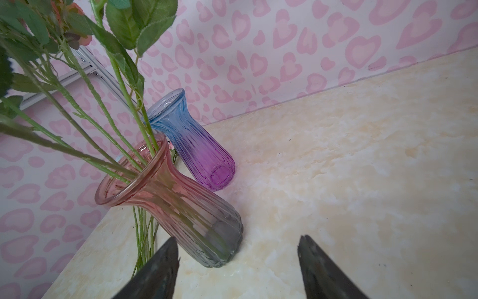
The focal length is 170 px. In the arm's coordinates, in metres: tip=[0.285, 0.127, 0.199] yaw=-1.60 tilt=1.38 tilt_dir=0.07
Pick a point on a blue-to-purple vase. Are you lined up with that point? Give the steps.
Blue-to-purple vase: at (197, 145)
Where the gripper would land if lowered vertically: below the image
Offset right in the image ≈ -0.133 m
Offset up in the image ≈ 0.241 m
Image right, in the arm's axes = (cos(yaw), sin(yaw)) = (cos(-1.60), sin(-1.60)) = (-0.029, -1.000)
Image up, in the arm's axes = (-sin(yaw), cos(yaw)) = (1.000, -0.029)
Move = offset right × image right + offset up × image up = -0.133 × (-0.029, -1.000) + 0.241 × (1.000, -0.029) = (0.245, 0.126) m
Target = tip + move = (0.285, 0.127) + (0.245, 0.126) = (0.530, 0.253) m
Distance to move = √(0.245² + 0.126²) = 0.276 m
Lined up (within 0.02 m)? 0.276 ≥ 0.02, so no
